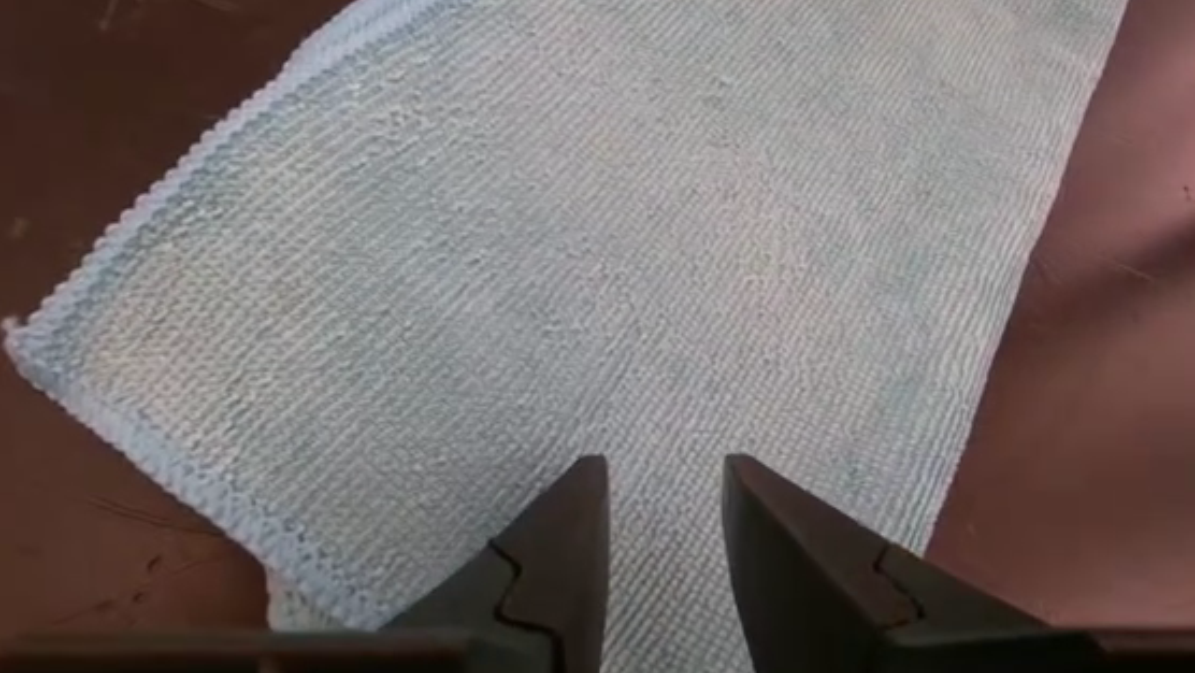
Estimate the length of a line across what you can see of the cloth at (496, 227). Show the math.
Actual span ~ 16.3 cm
Edges: (217, 125), (974, 403)
Span in the image = sqrt((974 - 217)**2 + (403 - 125)**2) = 806 px
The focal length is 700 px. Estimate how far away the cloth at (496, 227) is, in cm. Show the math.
Distance from the camera = focal length * actual span / span in the image = 700 * 16.3 / 806 = 14.2 cm
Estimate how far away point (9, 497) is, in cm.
9.4
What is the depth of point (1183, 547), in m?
0.178
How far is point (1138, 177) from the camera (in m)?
0.217
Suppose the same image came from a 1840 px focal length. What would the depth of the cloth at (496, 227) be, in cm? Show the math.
Distance from the camera = focal length * actual span / span in the image = 1840 * 16.3 / 806 = 37.2 cm
